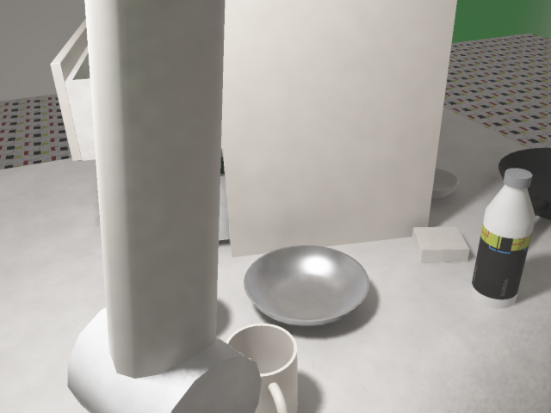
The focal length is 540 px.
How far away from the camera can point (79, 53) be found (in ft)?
2.635

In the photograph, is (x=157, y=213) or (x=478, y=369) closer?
(x=157, y=213)

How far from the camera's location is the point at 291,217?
2.664ft

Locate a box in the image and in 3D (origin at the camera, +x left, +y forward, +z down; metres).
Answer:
[440, 244], at (-0.244, 0.801, 0.057)

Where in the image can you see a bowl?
(306, 285)

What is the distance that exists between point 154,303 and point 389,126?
1.786 ft

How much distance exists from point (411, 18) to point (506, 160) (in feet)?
1.432

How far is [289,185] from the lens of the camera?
2.577ft

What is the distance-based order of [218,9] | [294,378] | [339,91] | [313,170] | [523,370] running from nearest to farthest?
[218,9], [294,378], [523,370], [339,91], [313,170]

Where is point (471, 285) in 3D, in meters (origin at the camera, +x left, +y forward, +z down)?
(-0.268, 0.742, 0.108)

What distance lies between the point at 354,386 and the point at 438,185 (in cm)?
51.6

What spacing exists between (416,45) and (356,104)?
0.354 feet

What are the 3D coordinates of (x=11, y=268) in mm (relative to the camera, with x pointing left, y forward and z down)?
(399, 821, 93)

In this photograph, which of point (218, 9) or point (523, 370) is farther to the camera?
point (523, 370)

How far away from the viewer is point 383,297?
2.417ft

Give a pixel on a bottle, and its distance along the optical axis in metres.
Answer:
[504,243], 0.663 metres

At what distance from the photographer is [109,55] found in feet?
0.830

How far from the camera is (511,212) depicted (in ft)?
2.126

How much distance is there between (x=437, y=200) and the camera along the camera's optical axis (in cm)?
96.6

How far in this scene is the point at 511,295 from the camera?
703 millimetres
